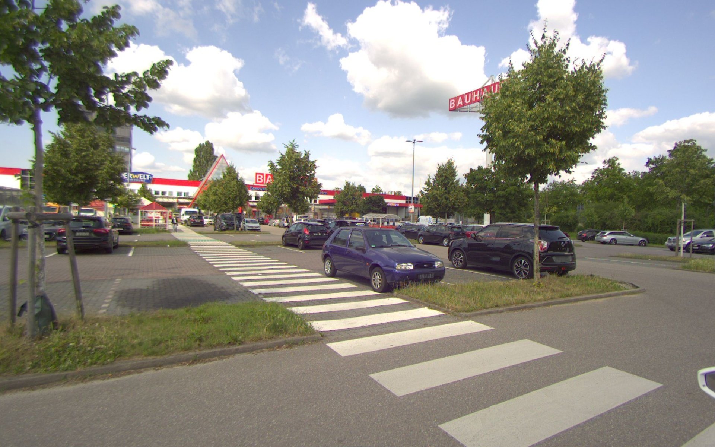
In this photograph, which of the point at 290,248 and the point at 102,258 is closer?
the point at 102,258

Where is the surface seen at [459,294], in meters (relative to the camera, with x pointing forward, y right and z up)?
(6.97, 1.89, -1.24)

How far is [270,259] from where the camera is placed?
13.2 meters

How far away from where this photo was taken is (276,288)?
7.78 metres

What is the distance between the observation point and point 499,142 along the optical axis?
7.70 meters

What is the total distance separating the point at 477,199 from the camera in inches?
1365

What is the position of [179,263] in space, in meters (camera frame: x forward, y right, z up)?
(11.56, -5.71, -1.12)

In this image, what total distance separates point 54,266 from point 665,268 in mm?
19574

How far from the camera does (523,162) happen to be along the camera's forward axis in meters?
7.81

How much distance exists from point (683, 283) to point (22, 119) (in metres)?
14.0

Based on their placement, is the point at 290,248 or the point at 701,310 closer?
the point at 701,310

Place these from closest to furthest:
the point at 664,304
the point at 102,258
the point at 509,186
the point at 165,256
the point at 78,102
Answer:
the point at 78,102 → the point at 664,304 → the point at 102,258 → the point at 165,256 → the point at 509,186

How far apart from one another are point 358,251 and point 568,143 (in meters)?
5.36

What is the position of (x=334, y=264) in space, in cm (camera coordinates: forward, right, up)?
(983, -70, -99)

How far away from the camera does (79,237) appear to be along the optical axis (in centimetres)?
1389

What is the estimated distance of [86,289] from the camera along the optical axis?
722 centimetres

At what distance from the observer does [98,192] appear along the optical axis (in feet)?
58.4

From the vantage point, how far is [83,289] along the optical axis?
7153 mm

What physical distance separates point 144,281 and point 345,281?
14.9ft

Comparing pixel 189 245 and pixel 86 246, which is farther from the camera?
pixel 189 245

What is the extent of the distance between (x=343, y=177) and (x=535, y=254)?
37.8 m

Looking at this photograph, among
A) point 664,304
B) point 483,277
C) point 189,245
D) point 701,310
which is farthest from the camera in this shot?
point 189,245

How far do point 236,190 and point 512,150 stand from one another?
33885 mm
